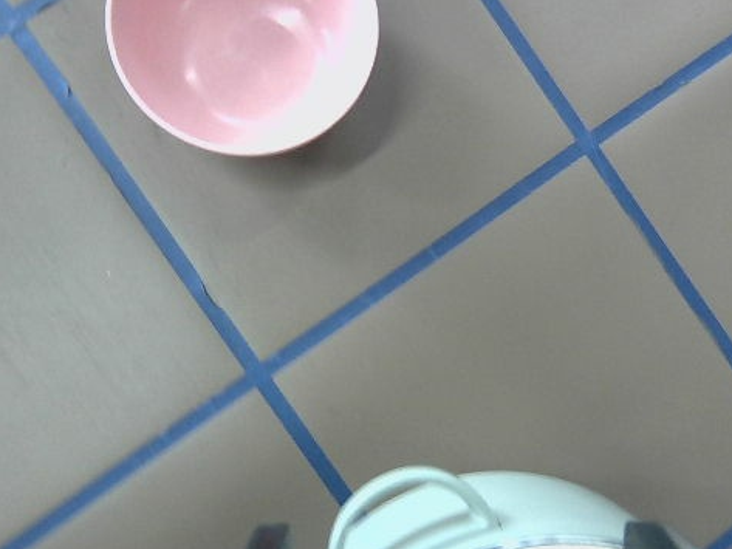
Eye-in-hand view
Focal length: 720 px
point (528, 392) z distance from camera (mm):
406
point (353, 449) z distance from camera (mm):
397
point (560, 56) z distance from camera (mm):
422
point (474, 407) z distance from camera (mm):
403
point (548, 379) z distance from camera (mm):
407
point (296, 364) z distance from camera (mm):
398
